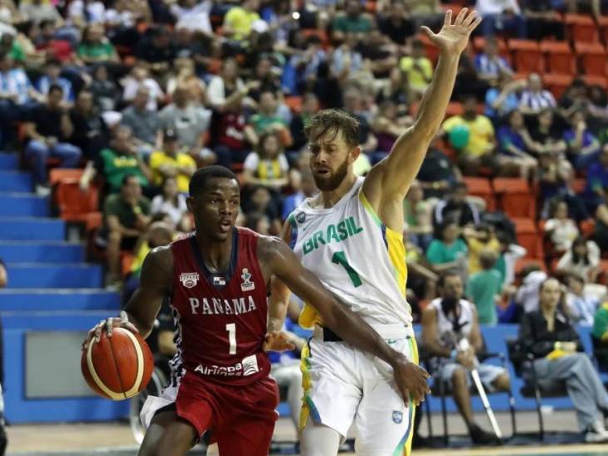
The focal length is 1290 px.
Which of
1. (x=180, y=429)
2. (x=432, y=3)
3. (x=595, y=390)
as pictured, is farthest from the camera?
(x=432, y=3)

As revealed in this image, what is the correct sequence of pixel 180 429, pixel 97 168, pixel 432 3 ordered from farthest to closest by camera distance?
pixel 432 3 → pixel 97 168 → pixel 180 429

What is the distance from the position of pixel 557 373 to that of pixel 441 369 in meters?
1.12

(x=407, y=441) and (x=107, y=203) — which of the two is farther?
(x=107, y=203)

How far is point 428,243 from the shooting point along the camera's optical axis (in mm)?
13931

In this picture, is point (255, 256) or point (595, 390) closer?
point (255, 256)

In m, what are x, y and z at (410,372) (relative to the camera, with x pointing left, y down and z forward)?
(-0.42, 0.57, 5.10)

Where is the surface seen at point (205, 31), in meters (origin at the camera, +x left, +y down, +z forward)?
(1.25, -2.49, 16.39)

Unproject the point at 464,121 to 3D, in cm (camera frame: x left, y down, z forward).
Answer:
(-204, -136, 1649)

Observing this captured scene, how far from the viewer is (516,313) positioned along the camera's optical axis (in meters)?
13.2

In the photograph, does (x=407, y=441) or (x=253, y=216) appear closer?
(x=407, y=441)

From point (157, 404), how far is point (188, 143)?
9379 millimetres

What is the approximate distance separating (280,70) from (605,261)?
4669 mm

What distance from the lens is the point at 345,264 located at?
5344 mm

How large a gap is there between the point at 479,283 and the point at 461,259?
20.6 inches

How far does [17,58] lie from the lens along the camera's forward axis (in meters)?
14.4

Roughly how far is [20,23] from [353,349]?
35.9 feet

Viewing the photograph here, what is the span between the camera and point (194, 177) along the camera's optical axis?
16.7 feet

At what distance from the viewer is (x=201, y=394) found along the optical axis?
5046mm

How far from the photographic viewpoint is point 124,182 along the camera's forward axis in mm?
12748

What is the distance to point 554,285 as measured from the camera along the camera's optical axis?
37.8 feet

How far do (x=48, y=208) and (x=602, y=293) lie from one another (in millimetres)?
6058

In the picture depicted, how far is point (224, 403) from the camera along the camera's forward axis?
5.11 meters
